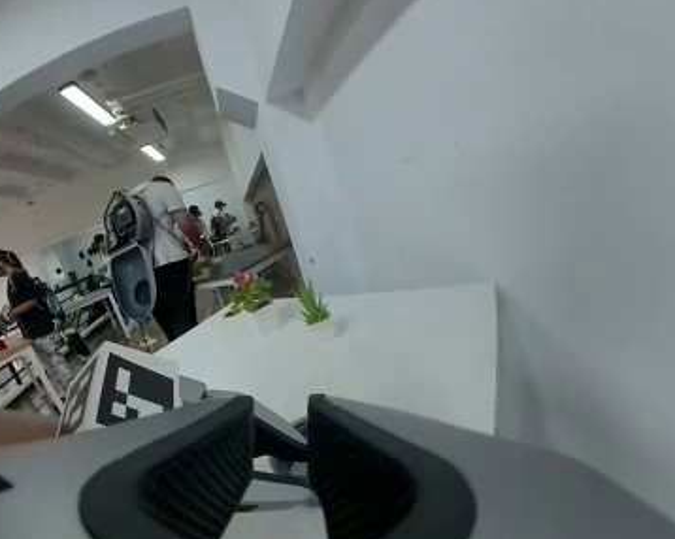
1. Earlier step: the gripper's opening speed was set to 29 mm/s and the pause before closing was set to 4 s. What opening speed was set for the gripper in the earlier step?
29 mm/s
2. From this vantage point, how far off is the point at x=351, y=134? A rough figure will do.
Around 90 cm.
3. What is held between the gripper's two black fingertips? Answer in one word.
Nothing
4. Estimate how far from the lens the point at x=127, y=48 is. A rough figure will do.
Around 101 cm.
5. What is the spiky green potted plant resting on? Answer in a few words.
On a white table
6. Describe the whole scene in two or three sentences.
A gripper with two black ribbed fingers points toward a white surface beside a plain white wall, where two small potted plants stand, one with pinkish-red flowers. On the left, a room with ceiling lights and tables opens up, and several people are in it, including one in a white top and dark trousers. A white block with a black square marker pattern is near the gripper.
